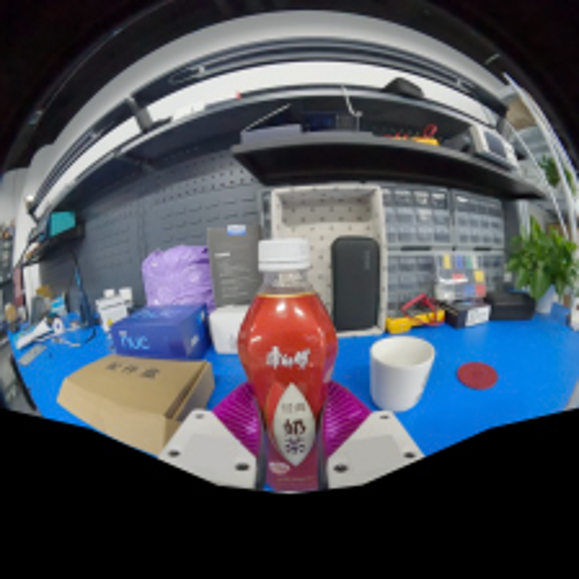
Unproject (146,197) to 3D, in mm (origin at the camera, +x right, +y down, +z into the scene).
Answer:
(-625, -390, 766)

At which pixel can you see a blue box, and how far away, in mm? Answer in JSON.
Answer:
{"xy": [161, 332], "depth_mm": 372}

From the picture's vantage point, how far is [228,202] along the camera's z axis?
743 millimetres

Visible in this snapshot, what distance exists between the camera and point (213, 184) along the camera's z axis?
73.4 cm

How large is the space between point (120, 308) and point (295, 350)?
0.849 metres

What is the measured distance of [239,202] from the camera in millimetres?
739

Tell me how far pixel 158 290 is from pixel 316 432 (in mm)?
583

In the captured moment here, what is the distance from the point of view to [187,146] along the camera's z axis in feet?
2.276

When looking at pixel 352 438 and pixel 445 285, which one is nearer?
pixel 352 438

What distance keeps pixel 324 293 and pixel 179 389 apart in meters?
0.428

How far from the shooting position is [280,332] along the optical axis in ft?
0.318

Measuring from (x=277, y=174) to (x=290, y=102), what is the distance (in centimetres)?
25.5

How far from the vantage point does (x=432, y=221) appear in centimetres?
54.0

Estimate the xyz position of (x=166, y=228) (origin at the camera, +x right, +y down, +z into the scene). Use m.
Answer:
(-0.495, -0.237, 0.782)

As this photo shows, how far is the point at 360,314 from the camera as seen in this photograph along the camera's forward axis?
0.512 m

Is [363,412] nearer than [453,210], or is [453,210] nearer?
[363,412]

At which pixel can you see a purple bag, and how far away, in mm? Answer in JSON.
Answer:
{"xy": [177, 272], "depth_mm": 544}

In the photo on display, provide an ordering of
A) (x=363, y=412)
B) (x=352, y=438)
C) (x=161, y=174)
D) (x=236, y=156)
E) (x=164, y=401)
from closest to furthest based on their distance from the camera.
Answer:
(x=352, y=438) < (x=363, y=412) < (x=164, y=401) < (x=236, y=156) < (x=161, y=174)

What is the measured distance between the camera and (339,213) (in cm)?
54.1

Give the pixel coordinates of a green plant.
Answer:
(546, 259)

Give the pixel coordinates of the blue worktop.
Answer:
(492, 389)
